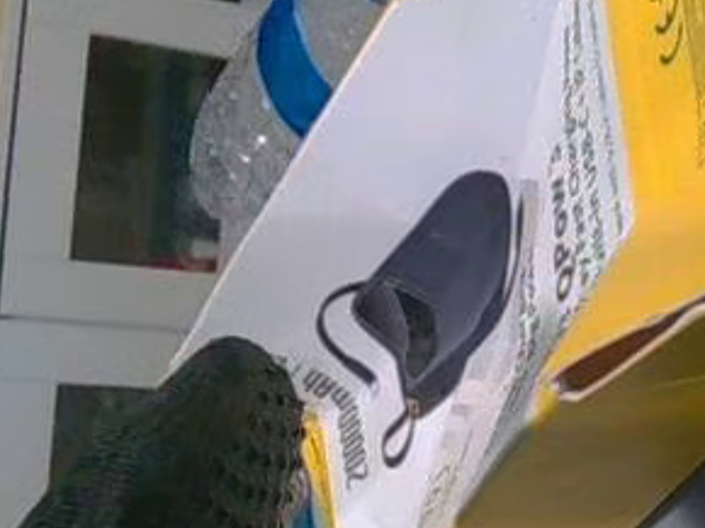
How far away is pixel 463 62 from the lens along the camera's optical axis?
0.17 meters

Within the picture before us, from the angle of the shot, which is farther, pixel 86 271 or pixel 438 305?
pixel 86 271

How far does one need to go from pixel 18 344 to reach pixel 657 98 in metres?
0.97

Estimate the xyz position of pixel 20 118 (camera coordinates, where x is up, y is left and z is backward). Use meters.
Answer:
(0.139, 0.313, -1.017)

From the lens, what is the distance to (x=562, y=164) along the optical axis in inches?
5.23

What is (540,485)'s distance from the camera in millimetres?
115

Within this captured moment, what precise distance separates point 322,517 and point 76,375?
2.692 ft

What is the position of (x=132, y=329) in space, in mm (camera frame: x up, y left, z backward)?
(-67, 216, -1034)

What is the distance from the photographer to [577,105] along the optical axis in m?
0.13

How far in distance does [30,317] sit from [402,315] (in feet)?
2.85

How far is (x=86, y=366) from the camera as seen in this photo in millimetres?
1019

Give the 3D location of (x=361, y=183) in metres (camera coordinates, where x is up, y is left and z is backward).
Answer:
(0.015, -0.002, -0.190)

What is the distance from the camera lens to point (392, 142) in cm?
18.2

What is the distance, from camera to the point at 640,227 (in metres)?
0.10

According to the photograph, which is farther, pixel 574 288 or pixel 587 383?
pixel 574 288

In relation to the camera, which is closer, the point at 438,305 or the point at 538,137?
the point at 538,137

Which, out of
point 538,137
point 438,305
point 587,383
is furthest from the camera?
point 438,305

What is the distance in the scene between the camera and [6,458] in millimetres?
991

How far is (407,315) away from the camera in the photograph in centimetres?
19.8

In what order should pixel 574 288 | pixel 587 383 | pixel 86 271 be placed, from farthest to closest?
pixel 86 271 > pixel 574 288 > pixel 587 383

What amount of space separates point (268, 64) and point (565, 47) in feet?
0.37

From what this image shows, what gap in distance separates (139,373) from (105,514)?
3.234 feet

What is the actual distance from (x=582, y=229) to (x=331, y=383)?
0.371ft
